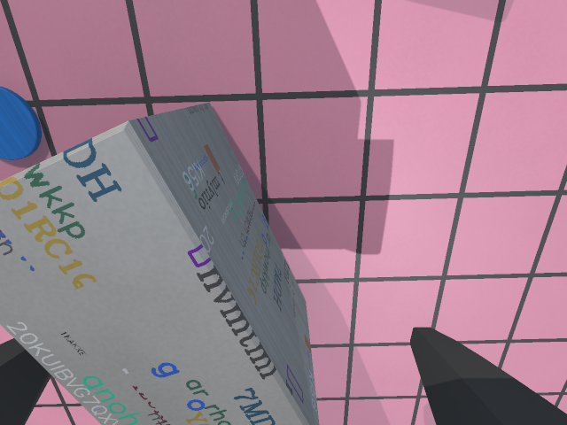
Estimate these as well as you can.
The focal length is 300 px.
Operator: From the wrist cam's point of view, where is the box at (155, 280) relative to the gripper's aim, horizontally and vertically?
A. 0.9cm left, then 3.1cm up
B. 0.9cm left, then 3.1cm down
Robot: A
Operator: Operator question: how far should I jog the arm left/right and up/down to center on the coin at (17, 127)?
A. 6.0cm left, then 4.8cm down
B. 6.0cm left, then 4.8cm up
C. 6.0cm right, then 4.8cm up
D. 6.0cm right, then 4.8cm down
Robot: B
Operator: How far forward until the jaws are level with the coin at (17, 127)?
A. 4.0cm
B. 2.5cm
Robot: B
